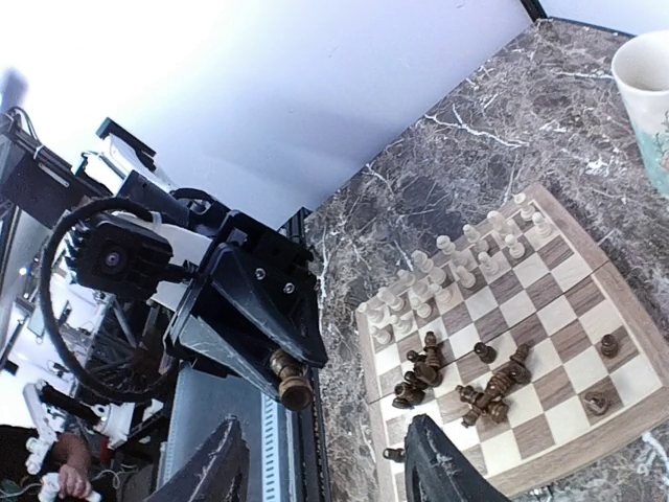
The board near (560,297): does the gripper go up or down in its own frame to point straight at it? down
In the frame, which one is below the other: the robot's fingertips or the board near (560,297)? the robot's fingertips
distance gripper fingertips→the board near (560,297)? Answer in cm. 27.8 centimeters
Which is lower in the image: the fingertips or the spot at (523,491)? the spot at (523,491)
